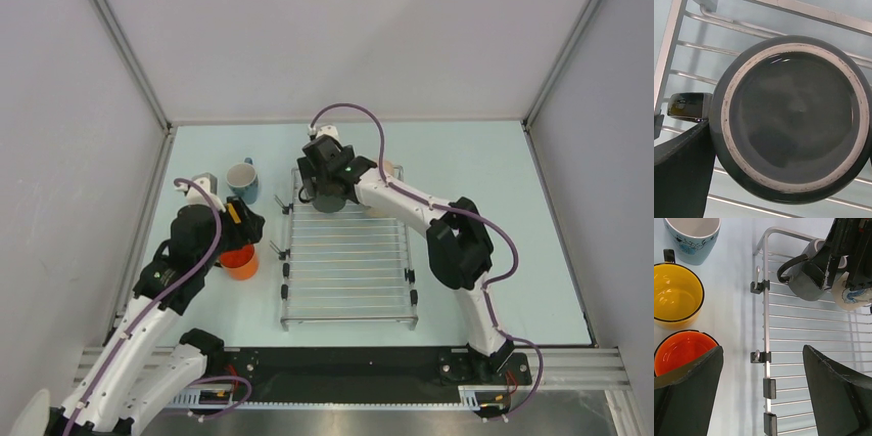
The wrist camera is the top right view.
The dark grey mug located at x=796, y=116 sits 12.5 centimeters from the camera.
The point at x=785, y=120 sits 12.5 centimeters from the camera.
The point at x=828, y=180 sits 11.5 centimeters from the camera.
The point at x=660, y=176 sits 9.1 centimeters from the camera.
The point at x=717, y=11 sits 24.7 centimeters from the camera.
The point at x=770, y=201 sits 11.9 centimeters from the camera.
